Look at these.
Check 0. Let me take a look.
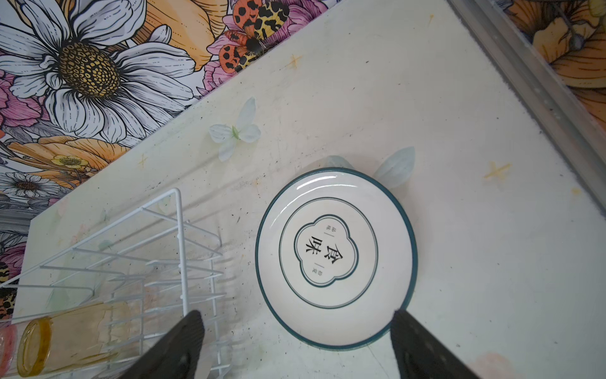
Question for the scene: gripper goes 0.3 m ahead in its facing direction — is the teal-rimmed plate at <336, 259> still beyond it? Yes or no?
No.

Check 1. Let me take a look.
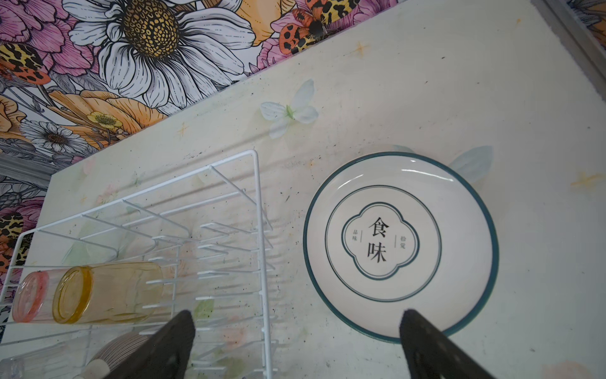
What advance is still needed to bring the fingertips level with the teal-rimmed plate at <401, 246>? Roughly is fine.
0.12 m.

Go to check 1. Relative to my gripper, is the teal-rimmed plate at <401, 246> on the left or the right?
Right.

